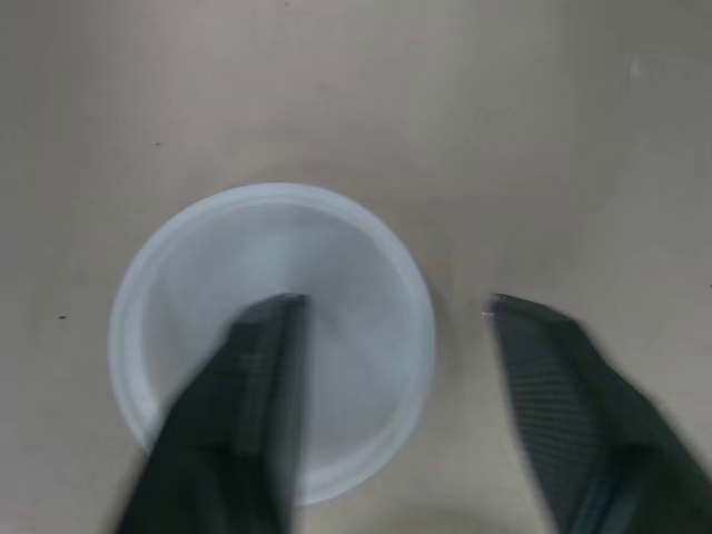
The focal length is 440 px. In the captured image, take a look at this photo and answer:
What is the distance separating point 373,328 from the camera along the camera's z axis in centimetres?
9.4

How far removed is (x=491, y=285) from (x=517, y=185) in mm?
25

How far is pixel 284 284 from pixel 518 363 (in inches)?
2.00

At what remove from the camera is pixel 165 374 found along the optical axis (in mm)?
92

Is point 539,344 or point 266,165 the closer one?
point 539,344

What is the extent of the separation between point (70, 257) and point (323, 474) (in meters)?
0.076

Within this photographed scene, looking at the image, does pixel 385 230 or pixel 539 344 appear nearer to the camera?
pixel 539 344

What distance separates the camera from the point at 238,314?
0.086 m

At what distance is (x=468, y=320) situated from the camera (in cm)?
10.3

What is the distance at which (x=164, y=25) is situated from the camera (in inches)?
4.08

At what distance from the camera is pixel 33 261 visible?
10.2 cm

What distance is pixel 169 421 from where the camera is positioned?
0.062m

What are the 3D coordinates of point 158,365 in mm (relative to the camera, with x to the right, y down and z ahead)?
(-42, 21, 92)

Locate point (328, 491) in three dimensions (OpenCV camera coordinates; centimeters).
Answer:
(-0.6, 4.7, 9.1)

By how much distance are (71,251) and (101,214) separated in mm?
11

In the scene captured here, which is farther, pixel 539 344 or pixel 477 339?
pixel 477 339

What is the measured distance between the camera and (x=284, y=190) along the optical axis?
0.098 meters
